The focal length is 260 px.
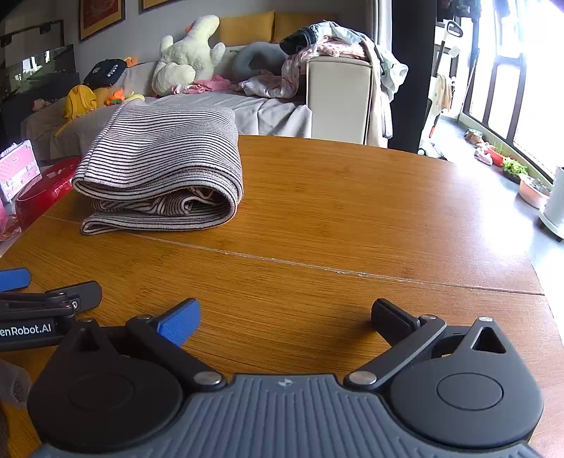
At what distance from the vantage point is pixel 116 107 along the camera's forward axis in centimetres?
125.6

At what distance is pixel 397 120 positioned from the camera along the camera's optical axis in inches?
49.27

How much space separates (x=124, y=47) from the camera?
1.446 m

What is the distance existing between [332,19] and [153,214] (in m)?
1.678

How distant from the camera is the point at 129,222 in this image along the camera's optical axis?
0.205 metres

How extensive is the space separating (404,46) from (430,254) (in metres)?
1.360

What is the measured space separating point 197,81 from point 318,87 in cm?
85.3

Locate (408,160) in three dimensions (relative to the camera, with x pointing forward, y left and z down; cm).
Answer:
(33.6, -17.5, -11.2)

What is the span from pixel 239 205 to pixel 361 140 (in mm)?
834

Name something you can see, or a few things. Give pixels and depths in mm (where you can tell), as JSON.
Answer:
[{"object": "table", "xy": [353, 218], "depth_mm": 227}, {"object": "window", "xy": [511, 88]}]

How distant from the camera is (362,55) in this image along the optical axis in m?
0.785

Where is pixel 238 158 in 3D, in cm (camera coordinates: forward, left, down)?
(23.3, 4.4, -7.5)

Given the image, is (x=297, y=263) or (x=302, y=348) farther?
(x=297, y=263)

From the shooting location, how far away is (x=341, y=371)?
4.91 inches

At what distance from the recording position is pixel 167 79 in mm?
1293

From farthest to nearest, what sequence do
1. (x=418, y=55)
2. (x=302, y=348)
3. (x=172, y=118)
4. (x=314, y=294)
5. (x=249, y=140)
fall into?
(x=418, y=55), (x=249, y=140), (x=172, y=118), (x=314, y=294), (x=302, y=348)

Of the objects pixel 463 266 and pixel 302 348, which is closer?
pixel 302 348

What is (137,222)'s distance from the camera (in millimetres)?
206
